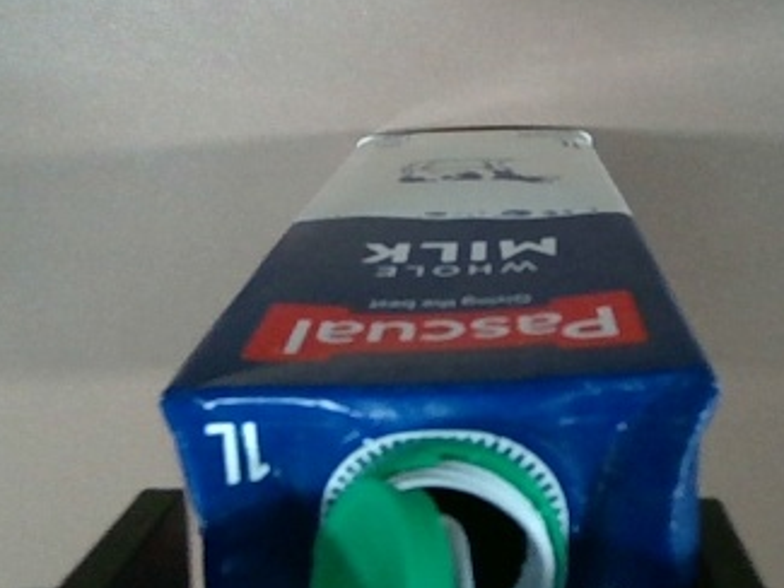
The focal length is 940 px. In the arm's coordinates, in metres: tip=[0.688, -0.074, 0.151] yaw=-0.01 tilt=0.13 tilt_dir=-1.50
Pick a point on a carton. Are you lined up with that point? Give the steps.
Carton: at (437, 420)
Spot straight below the gripper: (431, 556)
Gap right in the picture ≈ 0.004 m
Gap up in the picture ≈ 0.044 m
Picture right, in the arm's axes = (cos(yaw), sin(yaw)) = (cos(-0.01), sin(-0.01)) = (1.000, -0.010)
Picture up, in the arm's axes = (-sin(yaw), cos(yaw)) = (0.010, 1.000)
Move = gap right * picture right + gap up * picture up = 0.004 * (1.000, -0.010) + 0.044 * (0.010, 1.000) = (0.004, 0.044) m
Target = tip + move = (0.688, -0.074) + (0.004, 0.044) = (0.692, -0.030) m
Length of the move = sqrt(0.004^2 + 0.044^2) = 0.044 m
Lined up (within 0.02 m)? 0.044 >= 0.02, so no
